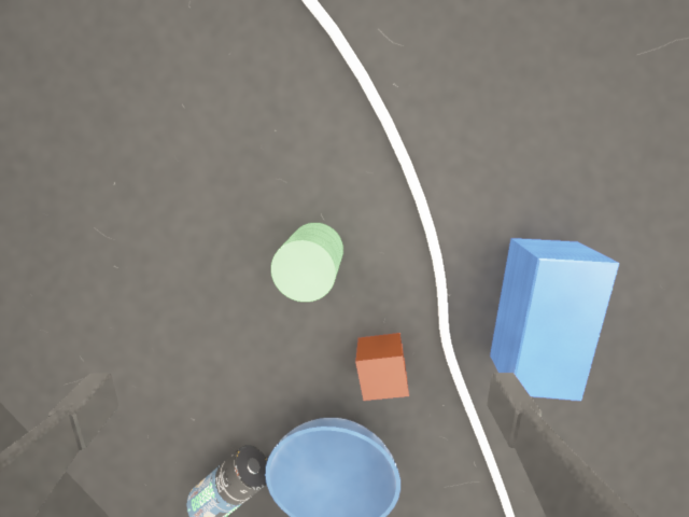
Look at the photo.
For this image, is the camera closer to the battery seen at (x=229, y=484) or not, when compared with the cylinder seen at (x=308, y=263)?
No
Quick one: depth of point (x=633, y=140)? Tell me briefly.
The image puts point (x=633, y=140) at a depth of 20.8 centimetres.
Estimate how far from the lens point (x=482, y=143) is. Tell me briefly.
Measured from the camera, point (x=482, y=143) is 21.5 centimetres away.
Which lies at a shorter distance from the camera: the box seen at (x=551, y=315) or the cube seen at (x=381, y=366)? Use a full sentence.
Checking the box seen at (x=551, y=315) against the cube seen at (x=381, y=366), the one with less depth is the box.
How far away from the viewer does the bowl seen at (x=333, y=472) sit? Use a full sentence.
As far as I can tell, the bowl seen at (x=333, y=472) is 29.4 centimetres from the camera.
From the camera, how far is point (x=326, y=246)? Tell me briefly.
Looking through the camera, point (x=326, y=246) is about 20.3 centimetres away.
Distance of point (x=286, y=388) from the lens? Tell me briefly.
Measured from the camera, point (x=286, y=388) is 27.8 centimetres away.
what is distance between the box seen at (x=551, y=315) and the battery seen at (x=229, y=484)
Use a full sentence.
The estimated distance from the battery seen at (x=229, y=484) to the box seen at (x=551, y=315) is 24.7 centimetres.
